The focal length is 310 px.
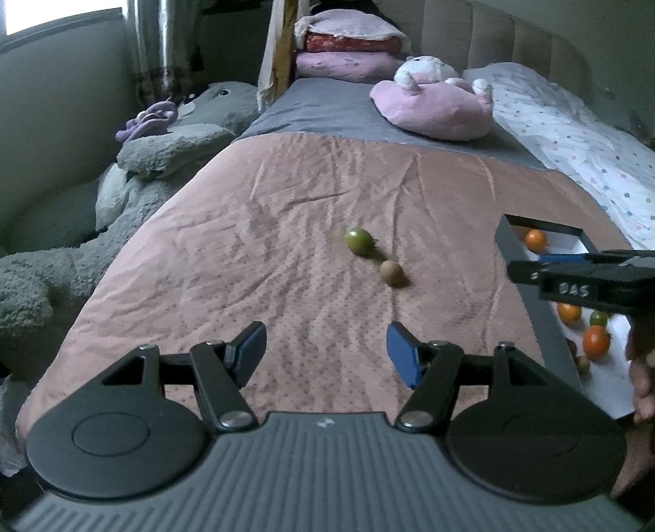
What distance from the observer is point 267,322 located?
0.277 meters

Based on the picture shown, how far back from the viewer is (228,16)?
4.310ft

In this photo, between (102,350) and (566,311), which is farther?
(566,311)

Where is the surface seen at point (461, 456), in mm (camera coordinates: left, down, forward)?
(-26, 39, 46)

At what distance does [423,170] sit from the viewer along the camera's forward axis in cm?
52.9

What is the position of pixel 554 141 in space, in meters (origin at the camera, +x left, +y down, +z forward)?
(-0.742, -0.375, 0.740)

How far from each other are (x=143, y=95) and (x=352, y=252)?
142.2 centimetres

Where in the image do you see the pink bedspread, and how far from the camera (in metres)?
[245,254], 0.341 metres

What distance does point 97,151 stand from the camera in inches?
37.69

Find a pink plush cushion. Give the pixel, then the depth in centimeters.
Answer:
[433,109], 62.1 centimeters

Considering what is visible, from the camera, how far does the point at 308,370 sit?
24.4 centimetres

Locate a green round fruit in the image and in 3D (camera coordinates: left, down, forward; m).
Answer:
(358, 241), at (-0.037, -0.018, 0.356)

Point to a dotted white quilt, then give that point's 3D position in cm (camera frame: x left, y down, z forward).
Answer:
(573, 143), at (-78.1, -35.9, 68.1)

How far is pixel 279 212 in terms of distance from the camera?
1.337ft

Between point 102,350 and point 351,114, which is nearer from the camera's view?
point 102,350

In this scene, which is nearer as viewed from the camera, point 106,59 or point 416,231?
point 416,231

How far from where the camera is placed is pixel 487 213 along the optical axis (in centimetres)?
44.9

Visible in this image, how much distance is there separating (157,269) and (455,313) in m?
0.329

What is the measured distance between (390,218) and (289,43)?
1.147m

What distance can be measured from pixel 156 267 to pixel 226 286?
3.56 inches

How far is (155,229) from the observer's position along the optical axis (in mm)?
360

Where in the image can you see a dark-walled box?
[532,303]
